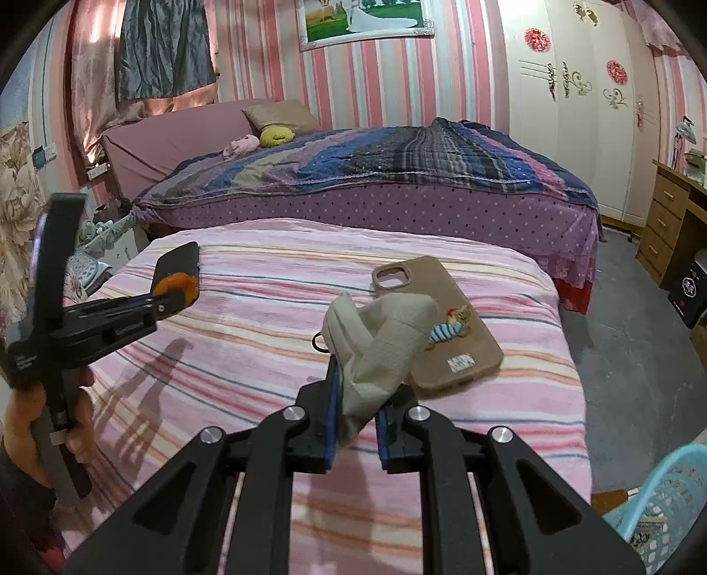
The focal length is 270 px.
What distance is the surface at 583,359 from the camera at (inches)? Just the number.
26.3
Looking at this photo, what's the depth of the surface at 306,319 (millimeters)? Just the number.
251
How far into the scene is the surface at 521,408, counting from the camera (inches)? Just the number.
5.8
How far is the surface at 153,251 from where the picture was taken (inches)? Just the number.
17.1
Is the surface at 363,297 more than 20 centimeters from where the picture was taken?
yes
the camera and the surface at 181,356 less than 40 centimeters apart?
yes
